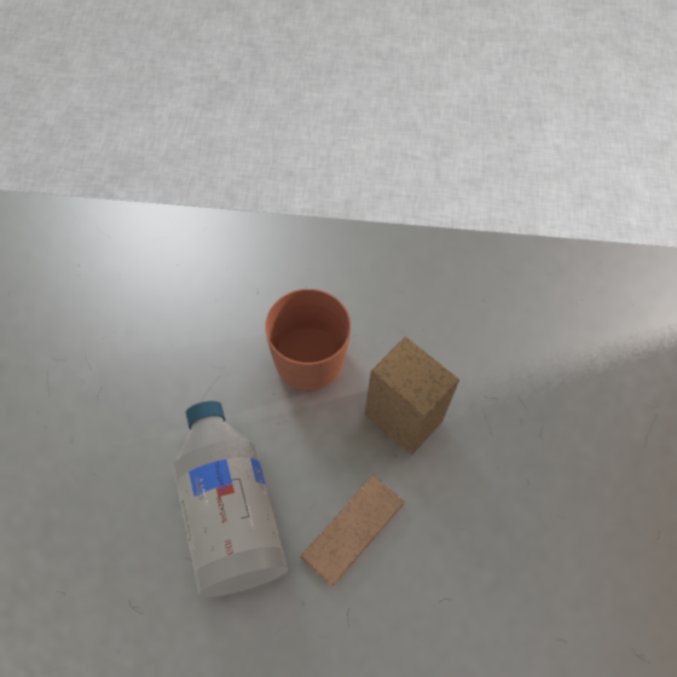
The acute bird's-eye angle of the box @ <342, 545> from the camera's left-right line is 48 deg.
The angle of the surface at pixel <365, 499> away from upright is 90 deg.
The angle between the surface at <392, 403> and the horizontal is 90 deg.
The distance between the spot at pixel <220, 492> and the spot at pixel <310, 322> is 190 mm.
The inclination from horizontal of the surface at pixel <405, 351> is 0 deg.
